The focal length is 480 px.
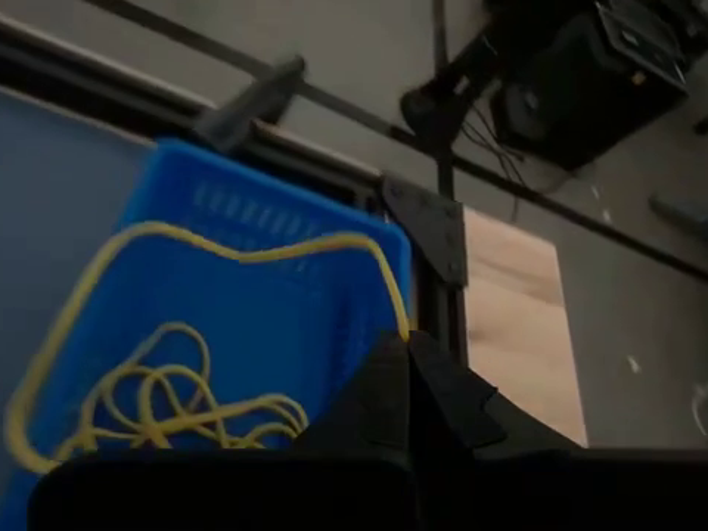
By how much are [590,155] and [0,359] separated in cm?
220.0

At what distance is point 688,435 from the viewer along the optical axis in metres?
1.771

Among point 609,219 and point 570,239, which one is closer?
point 570,239

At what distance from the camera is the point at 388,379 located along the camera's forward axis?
78mm

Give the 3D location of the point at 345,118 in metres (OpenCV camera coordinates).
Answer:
(-0.026, -0.477, 1.568)

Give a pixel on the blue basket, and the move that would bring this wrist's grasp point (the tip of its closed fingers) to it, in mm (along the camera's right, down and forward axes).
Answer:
[254,339], offset (-58, 16, 116)

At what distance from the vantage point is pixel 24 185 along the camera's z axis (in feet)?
0.680

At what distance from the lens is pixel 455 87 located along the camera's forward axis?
169.0 cm

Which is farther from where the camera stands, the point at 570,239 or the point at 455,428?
the point at 570,239

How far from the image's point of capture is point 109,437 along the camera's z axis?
17.6 centimetres

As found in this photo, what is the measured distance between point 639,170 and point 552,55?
1076 millimetres

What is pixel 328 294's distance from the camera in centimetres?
24.8

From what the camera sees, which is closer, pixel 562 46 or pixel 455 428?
pixel 455 428

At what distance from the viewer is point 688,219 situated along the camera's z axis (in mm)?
2423

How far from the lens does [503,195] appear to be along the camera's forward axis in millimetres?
1810

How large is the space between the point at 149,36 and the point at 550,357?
1412mm

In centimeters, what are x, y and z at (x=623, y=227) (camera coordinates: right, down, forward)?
(121.7, -17.0, 215.0)

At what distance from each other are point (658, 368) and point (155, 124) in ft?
6.955
